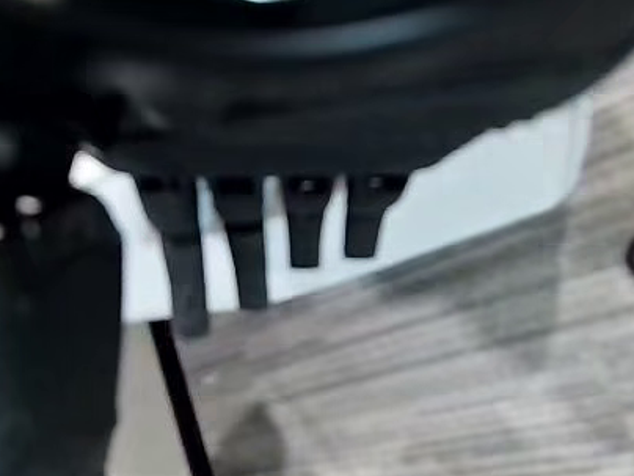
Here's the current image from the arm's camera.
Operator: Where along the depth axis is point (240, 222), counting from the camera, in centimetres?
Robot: 12.2
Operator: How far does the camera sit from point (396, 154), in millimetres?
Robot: 77
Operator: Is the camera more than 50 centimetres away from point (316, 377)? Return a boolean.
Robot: true
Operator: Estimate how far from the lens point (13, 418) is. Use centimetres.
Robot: 6.1
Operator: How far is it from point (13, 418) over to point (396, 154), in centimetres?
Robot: 6.8
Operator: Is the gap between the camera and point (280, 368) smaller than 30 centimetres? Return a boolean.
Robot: false
